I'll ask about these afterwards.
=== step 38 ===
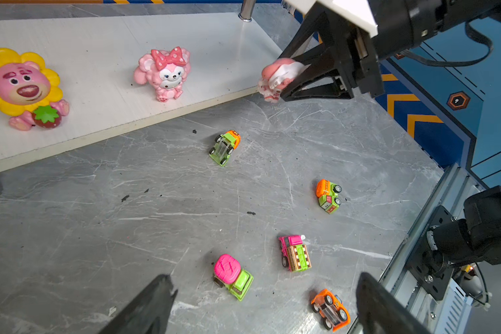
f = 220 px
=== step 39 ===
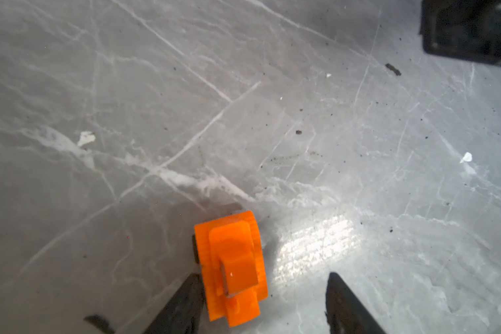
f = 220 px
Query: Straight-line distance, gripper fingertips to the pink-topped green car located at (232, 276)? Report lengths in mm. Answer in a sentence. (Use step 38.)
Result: Distance from the claw tips to the pink-topped green car located at (232, 276) is estimated at 181mm.
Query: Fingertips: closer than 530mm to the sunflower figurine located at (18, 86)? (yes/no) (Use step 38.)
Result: Yes.
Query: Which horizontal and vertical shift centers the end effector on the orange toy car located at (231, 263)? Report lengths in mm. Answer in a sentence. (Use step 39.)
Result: The horizontal and vertical correction to target the orange toy car located at (231, 263) is 12mm left and 16mm up.
